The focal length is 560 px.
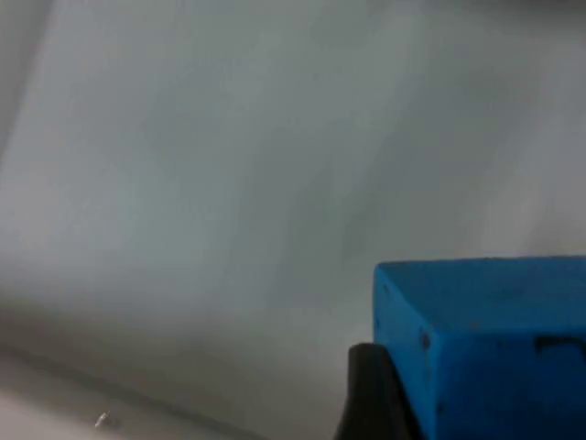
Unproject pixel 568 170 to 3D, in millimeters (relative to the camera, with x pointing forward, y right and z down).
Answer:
(233, 114, -27)

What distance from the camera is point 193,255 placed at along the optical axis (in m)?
0.238

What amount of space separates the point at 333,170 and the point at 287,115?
0.033m

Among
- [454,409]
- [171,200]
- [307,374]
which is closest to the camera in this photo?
[454,409]

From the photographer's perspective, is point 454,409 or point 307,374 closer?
point 454,409

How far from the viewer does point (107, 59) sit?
262 mm

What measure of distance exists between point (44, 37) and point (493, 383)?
0.262 metres

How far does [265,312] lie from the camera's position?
0.754 ft

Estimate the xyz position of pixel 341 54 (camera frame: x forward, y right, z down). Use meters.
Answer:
(0.237, 0.021, -0.077)

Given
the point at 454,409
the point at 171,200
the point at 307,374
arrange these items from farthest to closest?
the point at 171,200 > the point at 307,374 > the point at 454,409

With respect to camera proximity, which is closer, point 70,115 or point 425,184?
point 425,184

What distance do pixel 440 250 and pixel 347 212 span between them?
0.136ft

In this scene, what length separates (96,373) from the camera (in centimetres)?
23.0

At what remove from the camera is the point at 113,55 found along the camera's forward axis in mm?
262

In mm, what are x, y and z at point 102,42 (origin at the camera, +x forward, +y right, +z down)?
(264, -89, -91)

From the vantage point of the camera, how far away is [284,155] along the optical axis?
9.62 inches

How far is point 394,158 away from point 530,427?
0.555ft

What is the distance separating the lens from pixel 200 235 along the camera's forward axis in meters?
0.239

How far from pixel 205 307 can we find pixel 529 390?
0.543 feet

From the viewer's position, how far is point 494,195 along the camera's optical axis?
0.233m

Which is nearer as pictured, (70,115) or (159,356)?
(159,356)

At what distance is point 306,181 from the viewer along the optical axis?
24.1 cm

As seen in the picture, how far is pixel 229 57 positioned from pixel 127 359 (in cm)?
13.8
